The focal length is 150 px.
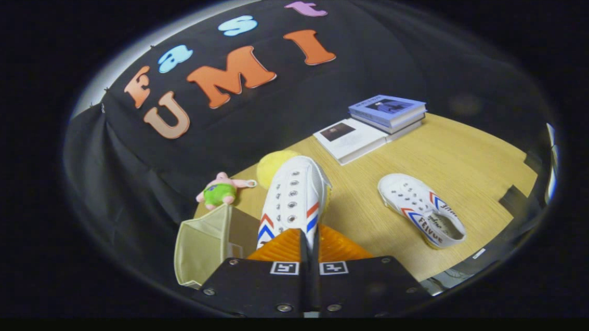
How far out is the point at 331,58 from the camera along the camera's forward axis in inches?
22.02

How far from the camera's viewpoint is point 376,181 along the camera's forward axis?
301 millimetres

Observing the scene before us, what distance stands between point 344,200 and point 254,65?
0.619m

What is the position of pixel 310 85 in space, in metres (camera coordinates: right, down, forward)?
(0.070, -0.355, 0.620)

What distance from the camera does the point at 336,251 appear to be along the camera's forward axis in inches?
3.45

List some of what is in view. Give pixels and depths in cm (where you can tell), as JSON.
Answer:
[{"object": "wooden table", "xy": [457, 163]}, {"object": "yellow ball", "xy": [272, 164], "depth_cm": 42.1}, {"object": "pink plush toy", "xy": [221, 188], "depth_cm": 49.3}, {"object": "beige storage box", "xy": [201, 245], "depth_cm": 29.5}]

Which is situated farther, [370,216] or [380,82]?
[380,82]

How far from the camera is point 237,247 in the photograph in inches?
8.16

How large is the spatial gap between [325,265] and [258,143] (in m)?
0.706

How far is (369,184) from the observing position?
30.5cm

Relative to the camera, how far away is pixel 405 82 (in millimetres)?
624

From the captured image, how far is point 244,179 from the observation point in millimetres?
648

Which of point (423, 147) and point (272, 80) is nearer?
point (423, 147)

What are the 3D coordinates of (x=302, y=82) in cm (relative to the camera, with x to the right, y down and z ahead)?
(3.4, -36.7, 60.9)

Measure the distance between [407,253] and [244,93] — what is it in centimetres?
74.2

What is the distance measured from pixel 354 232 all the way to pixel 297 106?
1.890 feet

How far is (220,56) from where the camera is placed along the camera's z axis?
1.616 ft

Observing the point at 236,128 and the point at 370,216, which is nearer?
the point at 370,216
